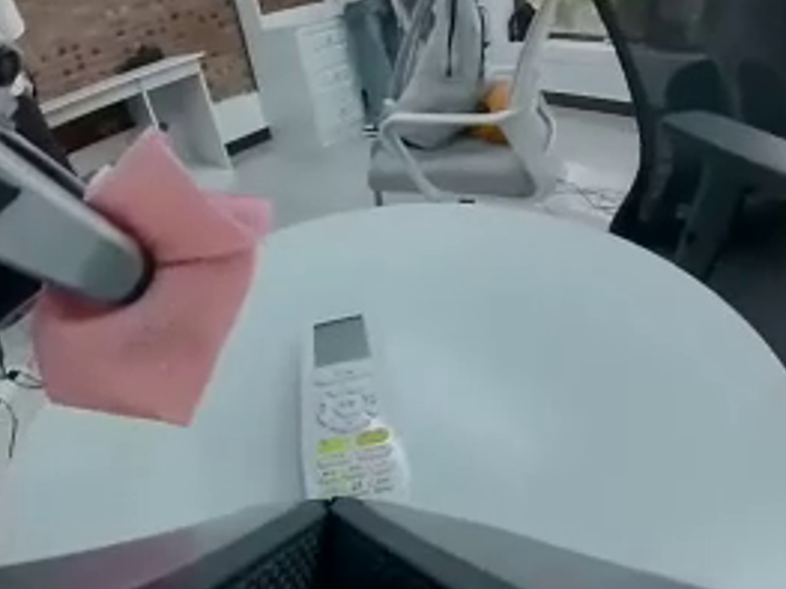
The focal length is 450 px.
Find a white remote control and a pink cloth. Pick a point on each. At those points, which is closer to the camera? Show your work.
White remote control: at (345, 399), depth ≈ 24.2 cm
Pink cloth: at (168, 309), depth ≈ 15.3 cm
Comparison: 15.3 < 24.2
Closer to the camera: pink cloth
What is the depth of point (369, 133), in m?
3.01
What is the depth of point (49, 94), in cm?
224.3
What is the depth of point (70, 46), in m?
2.23
